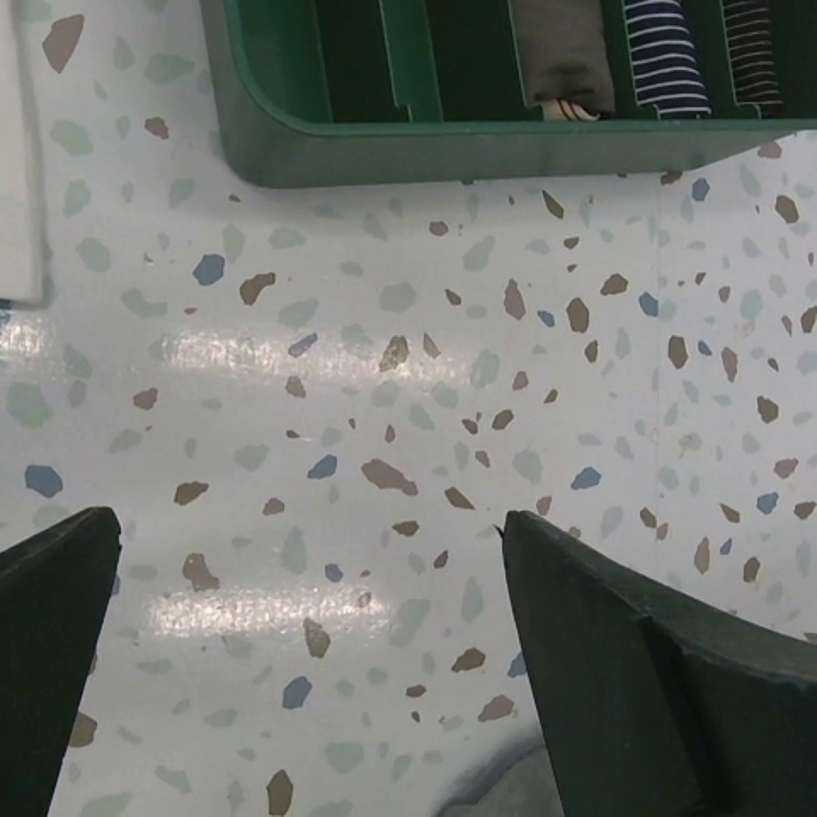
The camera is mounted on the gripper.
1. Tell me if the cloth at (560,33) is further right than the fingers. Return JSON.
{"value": true}
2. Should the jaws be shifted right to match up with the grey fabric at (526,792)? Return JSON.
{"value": true}
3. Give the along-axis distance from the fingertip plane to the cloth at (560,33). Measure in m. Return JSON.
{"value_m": 0.229}
